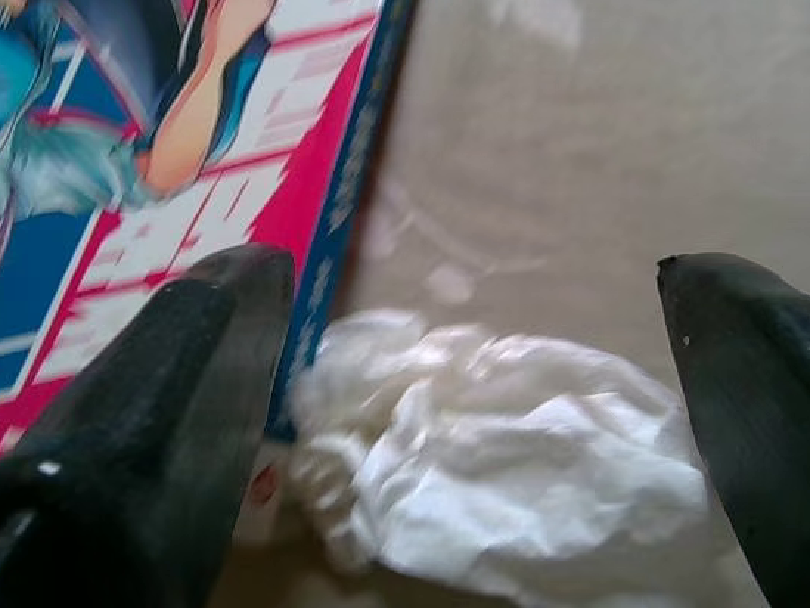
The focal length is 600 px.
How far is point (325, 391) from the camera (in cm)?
10.7
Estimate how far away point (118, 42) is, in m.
0.14
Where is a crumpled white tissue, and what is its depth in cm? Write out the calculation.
Position in the image: (499, 468)
Endpoints: (298, 429), (710, 504)
Size in the image = sqrt((710 - 298)^2 + (504 - 429)^2) = 419 px
Actual size ≈ 6.7 cm
Distance = focal length * actual size / size in the image = 600 * 6.7 / 419 = 9.6 cm
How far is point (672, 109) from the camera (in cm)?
14.9
